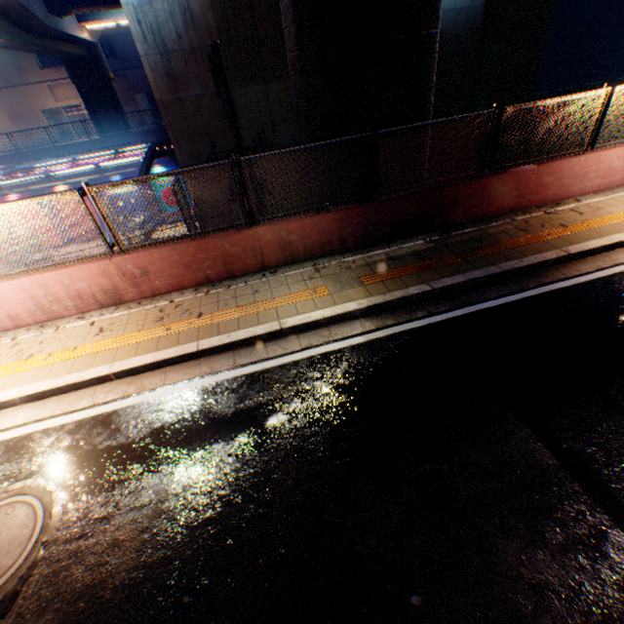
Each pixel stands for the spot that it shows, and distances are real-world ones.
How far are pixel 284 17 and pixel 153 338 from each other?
6960mm

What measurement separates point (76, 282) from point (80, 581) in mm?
4831

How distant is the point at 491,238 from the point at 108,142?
27.6 m

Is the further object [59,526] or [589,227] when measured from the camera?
[589,227]

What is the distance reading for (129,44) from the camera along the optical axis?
3519 centimetres

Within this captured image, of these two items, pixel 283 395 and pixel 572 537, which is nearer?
pixel 572 537

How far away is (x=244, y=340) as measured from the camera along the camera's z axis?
203 inches

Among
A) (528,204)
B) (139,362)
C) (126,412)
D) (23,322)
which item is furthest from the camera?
(528,204)

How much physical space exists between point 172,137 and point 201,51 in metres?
3.60

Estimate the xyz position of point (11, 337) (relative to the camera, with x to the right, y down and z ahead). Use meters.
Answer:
(-5.78, 0.50, 6.00)

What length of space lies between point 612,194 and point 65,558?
471 inches

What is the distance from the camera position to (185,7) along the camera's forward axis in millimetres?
11922

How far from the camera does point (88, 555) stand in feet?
10.3

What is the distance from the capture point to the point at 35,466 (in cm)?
400

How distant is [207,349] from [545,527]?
4648mm

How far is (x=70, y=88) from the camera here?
36312 millimetres

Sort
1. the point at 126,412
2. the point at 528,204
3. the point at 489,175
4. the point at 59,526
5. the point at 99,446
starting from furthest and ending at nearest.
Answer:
1. the point at 528,204
2. the point at 489,175
3. the point at 126,412
4. the point at 99,446
5. the point at 59,526

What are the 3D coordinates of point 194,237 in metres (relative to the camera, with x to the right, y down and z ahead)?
(-2.21, -1.40, 5.88)

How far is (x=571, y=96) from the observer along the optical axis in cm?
606

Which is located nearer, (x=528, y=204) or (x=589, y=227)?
(x=589, y=227)

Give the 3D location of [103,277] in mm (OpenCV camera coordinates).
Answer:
(-3980, -662, 5965)

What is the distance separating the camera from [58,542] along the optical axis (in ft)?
10.7

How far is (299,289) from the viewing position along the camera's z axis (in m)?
6.07
